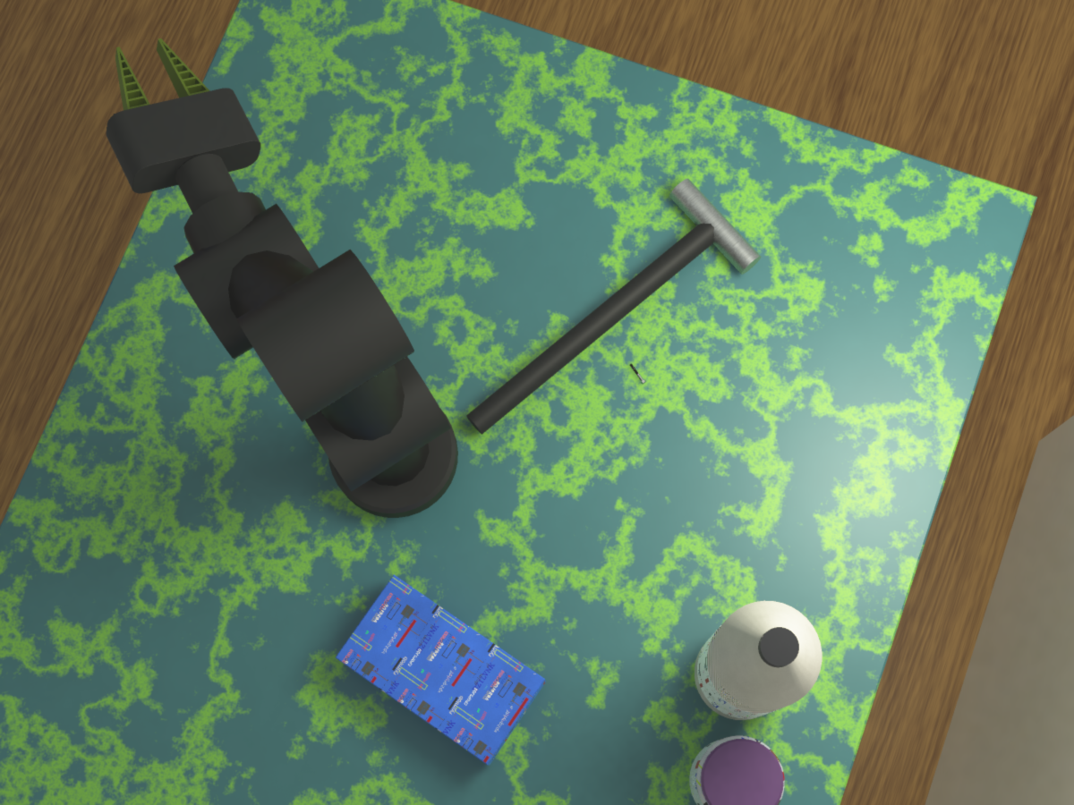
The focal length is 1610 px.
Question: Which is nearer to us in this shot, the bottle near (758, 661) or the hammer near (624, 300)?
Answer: the bottle

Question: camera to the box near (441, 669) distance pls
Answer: 4.9 ft

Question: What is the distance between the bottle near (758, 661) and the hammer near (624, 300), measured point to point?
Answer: 1.5 ft

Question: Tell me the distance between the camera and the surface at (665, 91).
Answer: 5.5 ft

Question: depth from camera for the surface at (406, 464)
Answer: 4.9 ft

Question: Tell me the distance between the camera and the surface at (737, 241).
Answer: 5.3 ft

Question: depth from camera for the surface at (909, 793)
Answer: 7.7 ft

